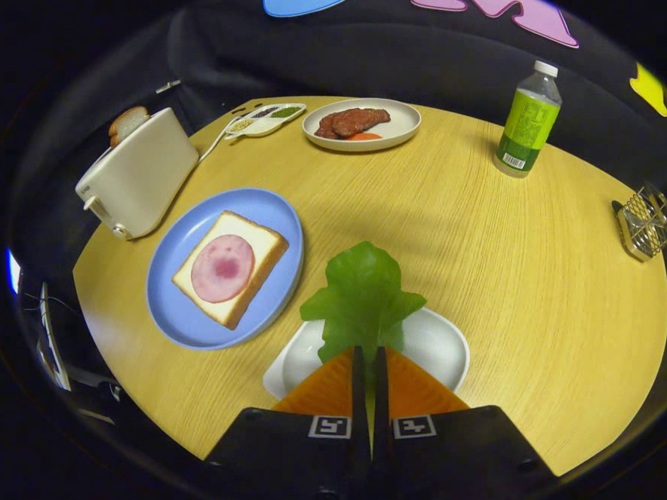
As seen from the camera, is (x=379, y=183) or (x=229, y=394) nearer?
(x=229, y=394)

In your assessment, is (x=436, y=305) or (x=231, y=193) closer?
(x=436, y=305)

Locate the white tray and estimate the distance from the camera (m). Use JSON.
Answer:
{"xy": [446, 348], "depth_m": 0.166}

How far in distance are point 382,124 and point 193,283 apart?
39.4 centimetres

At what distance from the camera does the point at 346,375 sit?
109 mm

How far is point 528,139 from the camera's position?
20.7 cm

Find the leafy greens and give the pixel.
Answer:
(364, 299)

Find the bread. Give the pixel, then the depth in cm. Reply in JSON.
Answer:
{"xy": [231, 266], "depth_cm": 23.3}

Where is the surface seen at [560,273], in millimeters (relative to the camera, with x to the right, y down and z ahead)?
(235, 27, 178)

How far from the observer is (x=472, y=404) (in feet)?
0.443

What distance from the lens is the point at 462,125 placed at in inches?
14.11

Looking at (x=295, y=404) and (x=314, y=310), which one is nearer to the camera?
(x=295, y=404)

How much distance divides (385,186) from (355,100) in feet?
0.906

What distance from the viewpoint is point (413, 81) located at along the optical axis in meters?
0.415

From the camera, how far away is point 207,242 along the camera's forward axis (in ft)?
0.852

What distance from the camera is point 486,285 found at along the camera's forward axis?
0.640 ft

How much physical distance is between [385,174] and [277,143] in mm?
223

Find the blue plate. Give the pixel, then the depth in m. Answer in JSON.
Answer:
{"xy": [174, 317], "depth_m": 0.227}

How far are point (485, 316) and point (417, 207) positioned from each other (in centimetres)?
15.3

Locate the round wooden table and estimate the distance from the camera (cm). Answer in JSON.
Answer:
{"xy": [488, 223], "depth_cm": 23.4}

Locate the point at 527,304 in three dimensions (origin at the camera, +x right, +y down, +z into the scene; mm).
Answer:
(177, 58, 172)

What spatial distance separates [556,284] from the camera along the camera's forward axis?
0.173 m
